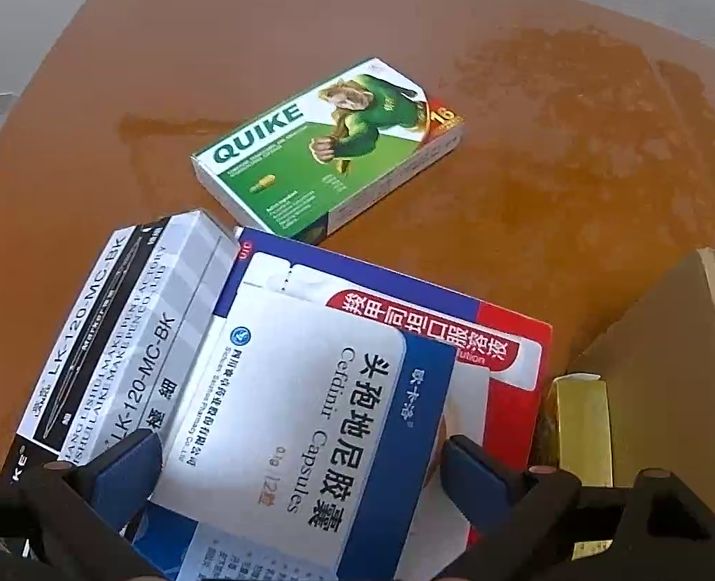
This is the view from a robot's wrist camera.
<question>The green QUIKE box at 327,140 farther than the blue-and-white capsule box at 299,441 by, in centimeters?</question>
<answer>11.3 cm.</answer>
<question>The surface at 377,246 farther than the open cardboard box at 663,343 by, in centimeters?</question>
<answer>10.2 cm.</answer>
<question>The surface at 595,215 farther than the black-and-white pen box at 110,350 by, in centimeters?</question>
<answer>10.6 cm.</answer>
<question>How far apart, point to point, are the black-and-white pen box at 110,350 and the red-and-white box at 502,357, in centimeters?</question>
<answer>14.8 cm.</answer>
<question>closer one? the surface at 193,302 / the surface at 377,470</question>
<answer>The surface at 377,470.</answer>
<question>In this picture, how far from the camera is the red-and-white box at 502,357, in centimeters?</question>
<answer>20.0 cm.</answer>
